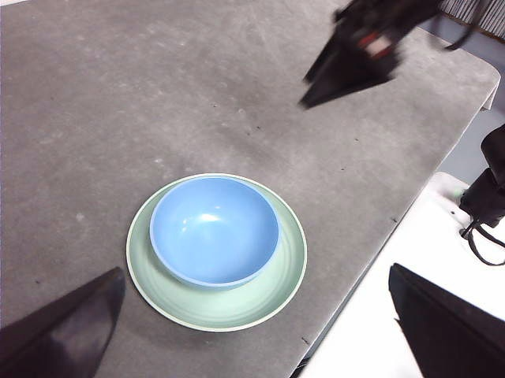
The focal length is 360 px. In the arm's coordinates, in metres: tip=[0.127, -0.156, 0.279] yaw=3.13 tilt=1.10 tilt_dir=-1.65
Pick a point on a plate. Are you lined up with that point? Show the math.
Plate: pixel (288, 261)
Where the gripper would land if lowered straight down: below the picture
Offset right in the picture ~ 0.066 m
Offset up in the picture ~ 0.161 m
Picture right, in the arm's axes = (cos(yaw), sin(yaw)) = (cos(3.13), sin(3.13)) = (-1.000, 0.012)
Picture up, in the arm's axes = (-sin(yaw), cos(yaw)) = (-0.012, -1.000)
Move = offset right * picture right + offset up * picture up = 0.066 * (-1.000, 0.012) + 0.161 * (-0.012, -1.000) = (-0.068, -0.160) m
New position = tip + move = (0.127, -0.156) + (-0.068, -0.160) = (0.059, -0.316) m
Distance to move = sqrt((-0.068)**2 + (-0.160)**2) = 0.174 m
Lined up (within 0.02 m)? 0.174 >= 0.02, so no
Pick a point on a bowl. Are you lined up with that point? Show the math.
Bowl: pixel (214, 228)
Where the gripper would land if lowered straight down: below the picture
Offset right in the picture ~ -0.023 m
Offset up in the picture ~ 0.200 m
Picture right, in the arm's axes = (cos(yaw), sin(yaw)) = (cos(3.13), sin(3.13)) = (-1.000, 0.012)
Picture up, in the arm's axes = (-sin(yaw), cos(yaw)) = (-0.012, -1.000)
Move = offset right * picture right + offset up * picture up = -0.023 * (-1.000, 0.012) + 0.200 * (-0.012, -1.000) = (0.021, -0.200) m
New position = tip + move = (0.127, -0.156) + (0.021, -0.200) = (0.148, -0.356) m
Distance to move = sqrt(0.021**2 + (-0.200)**2) = 0.201 m
Lined up (within 0.02 m)? 0.201 >= 0.02, so no
